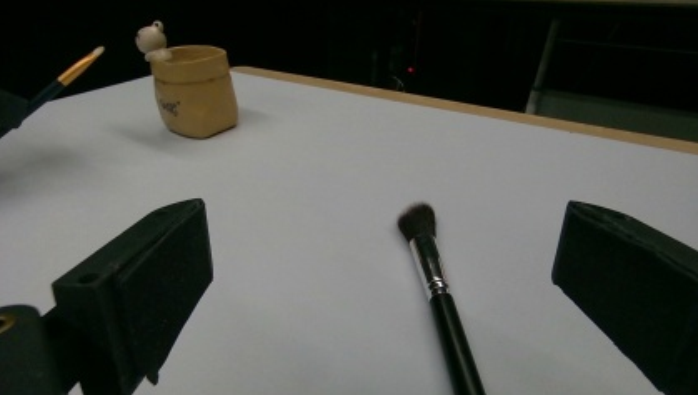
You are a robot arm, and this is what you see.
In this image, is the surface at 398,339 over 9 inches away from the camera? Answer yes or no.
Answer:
no
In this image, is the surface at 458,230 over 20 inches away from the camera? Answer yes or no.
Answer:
no
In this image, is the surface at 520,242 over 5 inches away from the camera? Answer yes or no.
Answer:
yes
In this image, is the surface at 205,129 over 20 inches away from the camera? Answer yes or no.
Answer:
no
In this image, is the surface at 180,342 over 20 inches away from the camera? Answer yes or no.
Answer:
no
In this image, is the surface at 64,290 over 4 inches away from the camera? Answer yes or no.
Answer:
no
